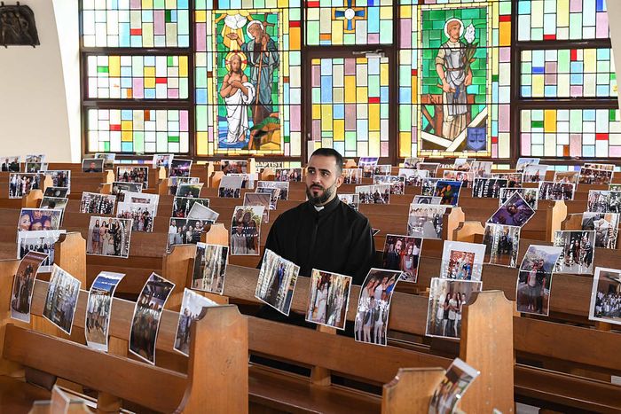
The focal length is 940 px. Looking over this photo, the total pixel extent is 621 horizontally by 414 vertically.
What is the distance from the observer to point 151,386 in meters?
3.01

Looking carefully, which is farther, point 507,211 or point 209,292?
point 507,211

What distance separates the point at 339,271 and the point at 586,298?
1323 mm

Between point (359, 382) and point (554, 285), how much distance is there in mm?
1006

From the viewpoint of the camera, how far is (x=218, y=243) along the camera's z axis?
4957 millimetres

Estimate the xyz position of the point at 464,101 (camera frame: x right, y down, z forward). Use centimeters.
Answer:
(235, -161, 1430)

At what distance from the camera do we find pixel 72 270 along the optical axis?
15.3 feet

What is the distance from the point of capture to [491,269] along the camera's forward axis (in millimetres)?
4098

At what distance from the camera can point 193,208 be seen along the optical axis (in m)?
5.81

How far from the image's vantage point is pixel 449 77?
47.0 ft

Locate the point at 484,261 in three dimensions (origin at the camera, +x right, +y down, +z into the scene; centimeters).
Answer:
(95, 29, 511)

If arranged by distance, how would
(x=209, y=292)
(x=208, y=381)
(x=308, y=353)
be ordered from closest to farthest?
(x=208, y=381), (x=308, y=353), (x=209, y=292)

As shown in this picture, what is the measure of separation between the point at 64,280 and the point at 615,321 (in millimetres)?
2137

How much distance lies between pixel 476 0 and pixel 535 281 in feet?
35.8

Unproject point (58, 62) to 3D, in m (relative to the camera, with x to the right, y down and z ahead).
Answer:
(-3.96, -2.28, 14.78)

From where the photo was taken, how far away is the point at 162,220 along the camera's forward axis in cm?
628

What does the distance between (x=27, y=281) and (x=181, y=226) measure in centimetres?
166

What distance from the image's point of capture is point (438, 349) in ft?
14.3

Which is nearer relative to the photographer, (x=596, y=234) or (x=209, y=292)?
(x=209, y=292)

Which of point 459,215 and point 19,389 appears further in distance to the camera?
point 459,215

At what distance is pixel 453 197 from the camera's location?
7.24 metres

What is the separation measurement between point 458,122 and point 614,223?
9.16 metres

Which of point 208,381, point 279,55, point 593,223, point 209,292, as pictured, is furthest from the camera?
point 279,55
